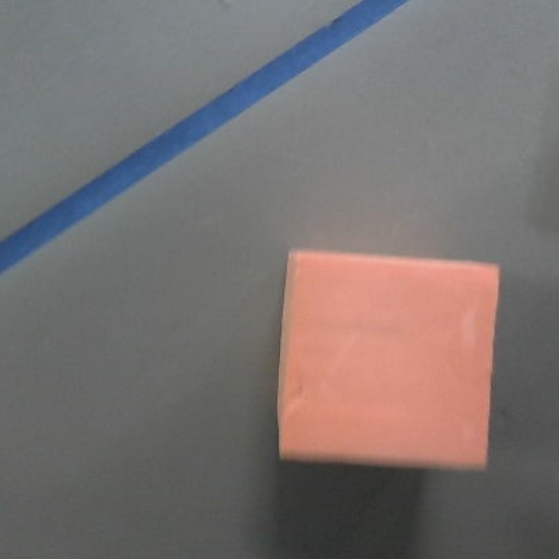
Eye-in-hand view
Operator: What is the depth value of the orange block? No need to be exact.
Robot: 190 mm
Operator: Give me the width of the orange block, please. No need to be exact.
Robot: 62 mm
